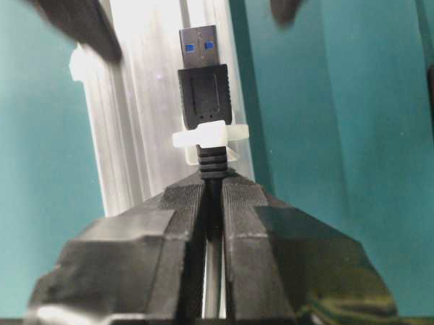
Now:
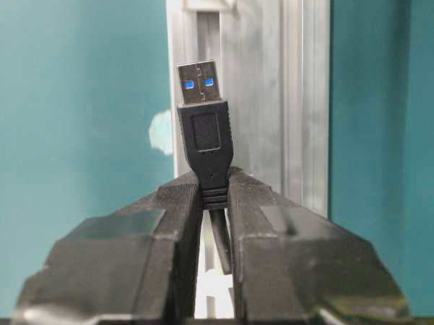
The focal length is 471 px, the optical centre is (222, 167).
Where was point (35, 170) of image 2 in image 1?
out of view
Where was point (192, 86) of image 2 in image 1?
moved
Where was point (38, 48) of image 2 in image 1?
out of view
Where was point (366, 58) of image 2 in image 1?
out of view
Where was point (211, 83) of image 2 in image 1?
moved
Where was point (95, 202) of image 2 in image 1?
[22, 137]
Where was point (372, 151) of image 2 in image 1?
[293, 56]
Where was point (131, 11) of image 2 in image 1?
out of view
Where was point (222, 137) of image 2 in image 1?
moved
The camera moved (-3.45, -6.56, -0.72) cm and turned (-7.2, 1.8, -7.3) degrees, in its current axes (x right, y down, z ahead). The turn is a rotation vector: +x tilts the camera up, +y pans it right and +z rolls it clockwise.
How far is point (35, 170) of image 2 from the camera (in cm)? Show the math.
Same point in image 1: out of view, so can't triangulate
Estimated depth ≈ 20.3 cm
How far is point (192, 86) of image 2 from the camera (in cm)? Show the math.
Same point in image 1: it moved, so can't triangulate
Estimated depth ≈ 14.3 cm
